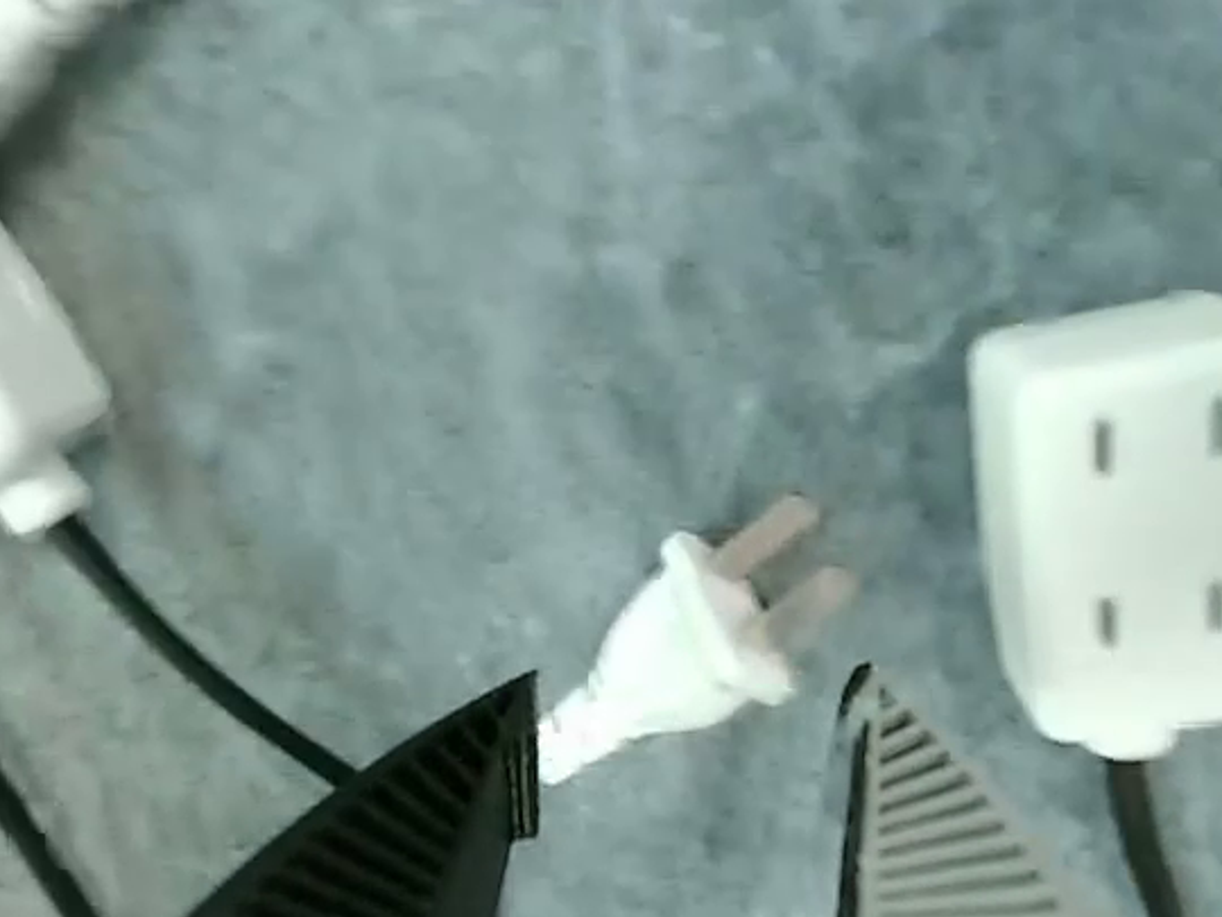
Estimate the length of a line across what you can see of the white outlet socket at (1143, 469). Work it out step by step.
Real size: about 5.4 cm
Opposite edges: (1133, 305), (1162, 752)
Size in the image = sqrt((1162 - 1133)^2 + (752 - 305)^2) = 448 px
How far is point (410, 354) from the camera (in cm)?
13.4
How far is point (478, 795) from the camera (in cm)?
10.7
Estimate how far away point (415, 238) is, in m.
0.128
